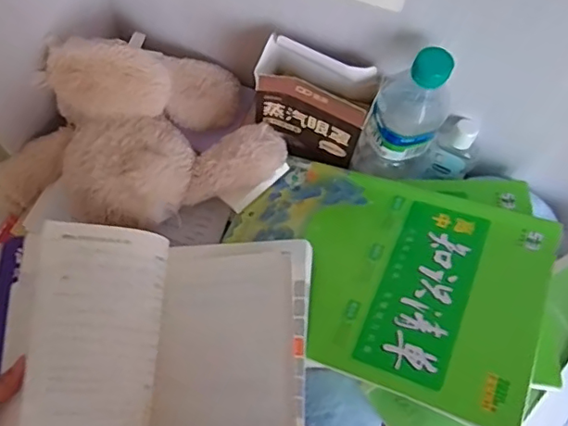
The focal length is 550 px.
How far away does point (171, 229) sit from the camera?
0.598 meters

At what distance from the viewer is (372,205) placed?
56.5 cm

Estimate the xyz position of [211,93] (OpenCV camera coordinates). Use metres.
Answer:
(-0.084, -0.137, 0.621)

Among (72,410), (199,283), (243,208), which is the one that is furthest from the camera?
(243,208)

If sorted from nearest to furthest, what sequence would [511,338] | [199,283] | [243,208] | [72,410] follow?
[72,410], [511,338], [199,283], [243,208]

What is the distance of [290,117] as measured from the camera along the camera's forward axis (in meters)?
0.586

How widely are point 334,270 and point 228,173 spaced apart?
146mm

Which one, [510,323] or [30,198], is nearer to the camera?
[510,323]

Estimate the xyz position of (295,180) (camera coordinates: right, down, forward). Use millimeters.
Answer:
(11, -36, 594)

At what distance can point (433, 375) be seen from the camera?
45.4 centimetres

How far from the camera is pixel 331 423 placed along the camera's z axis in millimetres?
492

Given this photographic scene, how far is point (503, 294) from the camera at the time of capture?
0.494 m

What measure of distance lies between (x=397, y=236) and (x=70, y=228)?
305 millimetres

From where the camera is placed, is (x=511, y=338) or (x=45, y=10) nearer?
(x=511, y=338)

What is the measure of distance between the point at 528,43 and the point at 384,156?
162 mm

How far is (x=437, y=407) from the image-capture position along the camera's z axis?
0.441 metres

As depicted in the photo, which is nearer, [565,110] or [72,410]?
[72,410]

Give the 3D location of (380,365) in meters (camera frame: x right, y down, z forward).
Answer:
(0.077, 0.124, 0.466)

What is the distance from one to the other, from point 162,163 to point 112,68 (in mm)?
116

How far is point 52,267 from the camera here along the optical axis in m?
0.455

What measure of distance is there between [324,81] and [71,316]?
330 millimetres

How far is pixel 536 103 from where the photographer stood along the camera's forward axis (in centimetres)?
51.3

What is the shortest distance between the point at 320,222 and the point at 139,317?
19.9cm
